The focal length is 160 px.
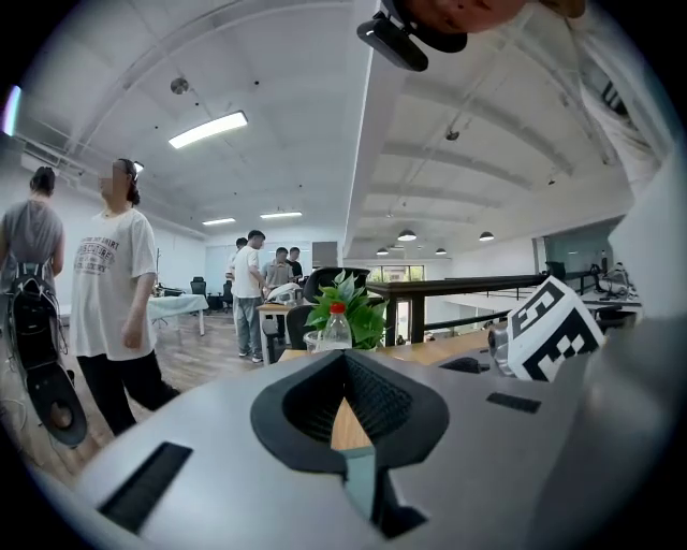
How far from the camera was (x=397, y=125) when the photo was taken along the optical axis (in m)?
2.27

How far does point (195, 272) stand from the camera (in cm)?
457.7

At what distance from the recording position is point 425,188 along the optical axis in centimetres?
429.1

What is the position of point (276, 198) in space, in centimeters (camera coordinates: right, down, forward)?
(-213.0, -236.4, 470.6)

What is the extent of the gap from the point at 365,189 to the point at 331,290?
1.89 meters

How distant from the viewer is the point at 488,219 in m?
4.83

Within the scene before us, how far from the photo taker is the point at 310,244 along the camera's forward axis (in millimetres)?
5448

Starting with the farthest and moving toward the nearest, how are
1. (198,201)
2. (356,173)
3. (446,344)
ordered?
(198,201), (356,173), (446,344)

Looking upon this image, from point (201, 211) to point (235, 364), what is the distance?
5.77m

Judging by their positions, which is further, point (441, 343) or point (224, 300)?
point (224, 300)

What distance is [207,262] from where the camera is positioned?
5041 millimetres

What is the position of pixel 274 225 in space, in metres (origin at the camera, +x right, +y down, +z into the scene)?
(-2.420, -1.660, 5.332)

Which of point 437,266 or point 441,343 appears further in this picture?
point 437,266

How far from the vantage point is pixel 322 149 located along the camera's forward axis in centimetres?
291.0

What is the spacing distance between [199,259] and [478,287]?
726.9 centimetres

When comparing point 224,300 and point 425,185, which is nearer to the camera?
point 425,185

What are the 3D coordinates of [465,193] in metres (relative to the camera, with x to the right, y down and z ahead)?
(3.977, -2.563, 4.274)

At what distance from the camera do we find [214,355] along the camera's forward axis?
6.194ft

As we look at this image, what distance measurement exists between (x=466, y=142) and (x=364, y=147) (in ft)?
10.12

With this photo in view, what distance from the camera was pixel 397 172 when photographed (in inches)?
145.00

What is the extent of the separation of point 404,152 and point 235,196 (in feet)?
15.87

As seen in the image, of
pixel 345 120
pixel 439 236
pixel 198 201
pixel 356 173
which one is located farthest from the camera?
pixel 439 236

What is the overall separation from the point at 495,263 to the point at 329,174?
6.22 metres
